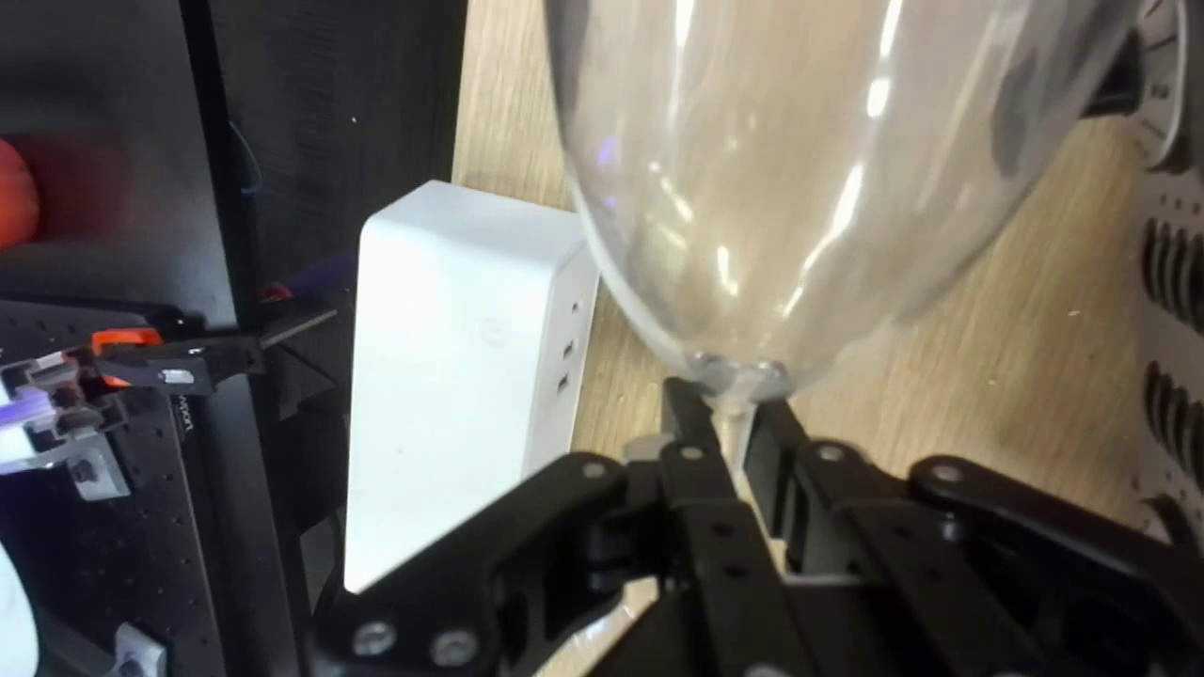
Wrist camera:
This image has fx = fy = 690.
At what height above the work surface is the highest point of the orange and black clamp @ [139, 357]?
It reaches 49 millimeters.
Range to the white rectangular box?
I'd estimate 239 millimeters.
